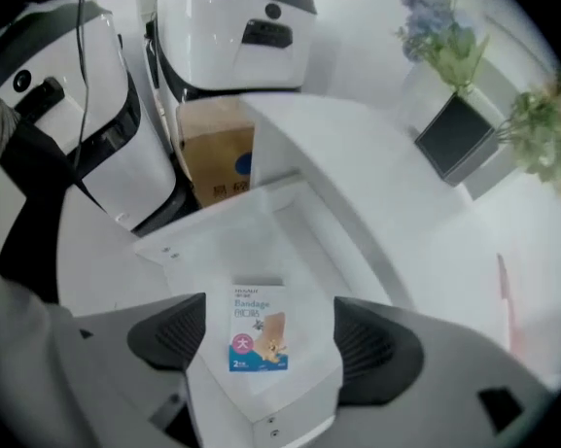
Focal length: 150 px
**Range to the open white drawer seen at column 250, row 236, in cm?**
26

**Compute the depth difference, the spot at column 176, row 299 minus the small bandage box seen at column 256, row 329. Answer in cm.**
-13

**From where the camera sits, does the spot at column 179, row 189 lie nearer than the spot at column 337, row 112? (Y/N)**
N

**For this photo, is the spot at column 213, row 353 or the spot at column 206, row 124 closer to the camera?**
spot at column 213, row 353

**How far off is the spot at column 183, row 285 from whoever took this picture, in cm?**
20

